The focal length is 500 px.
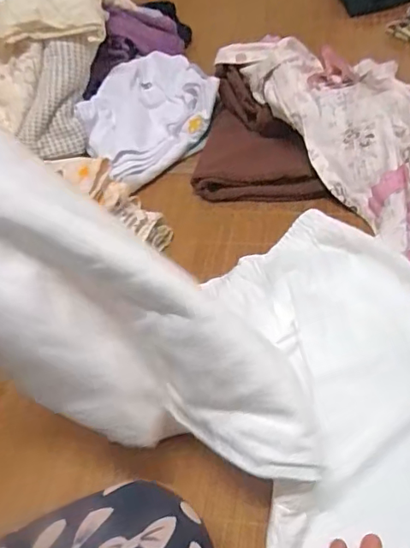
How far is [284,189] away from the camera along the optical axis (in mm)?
728

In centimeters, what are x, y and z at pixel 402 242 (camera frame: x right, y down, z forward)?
(24.3, -3.8, 60.5)

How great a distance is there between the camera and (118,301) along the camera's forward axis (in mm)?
356

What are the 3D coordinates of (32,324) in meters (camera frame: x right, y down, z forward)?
(-0.112, 0.035, 0.343)

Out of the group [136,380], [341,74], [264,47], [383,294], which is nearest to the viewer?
[136,380]

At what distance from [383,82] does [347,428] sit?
1.831 feet

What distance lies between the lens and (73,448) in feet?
1.737

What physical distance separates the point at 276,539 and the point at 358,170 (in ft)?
1.533

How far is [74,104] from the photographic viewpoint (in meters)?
0.850

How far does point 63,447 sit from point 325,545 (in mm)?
288

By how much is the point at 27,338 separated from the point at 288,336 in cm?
27.6

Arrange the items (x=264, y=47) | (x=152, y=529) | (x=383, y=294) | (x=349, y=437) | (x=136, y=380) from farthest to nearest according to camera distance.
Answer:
(x=264, y=47) → (x=383, y=294) → (x=349, y=437) → (x=136, y=380) → (x=152, y=529)

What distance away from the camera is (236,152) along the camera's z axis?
29.97 inches

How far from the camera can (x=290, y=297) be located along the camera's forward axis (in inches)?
23.13

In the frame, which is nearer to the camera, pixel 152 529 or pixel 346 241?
pixel 152 529

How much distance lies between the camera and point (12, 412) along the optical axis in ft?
1.846

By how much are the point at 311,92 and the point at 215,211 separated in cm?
21.0

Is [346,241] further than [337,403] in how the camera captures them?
Yes

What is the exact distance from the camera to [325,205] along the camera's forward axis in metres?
0.704

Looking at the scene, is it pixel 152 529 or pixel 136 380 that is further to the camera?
pixel 136 380

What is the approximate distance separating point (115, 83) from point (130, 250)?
61.5 centimetres

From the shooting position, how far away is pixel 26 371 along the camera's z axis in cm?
35.9

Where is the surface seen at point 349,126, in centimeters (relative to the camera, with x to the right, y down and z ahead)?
(19.7, -19.7, 69.3)
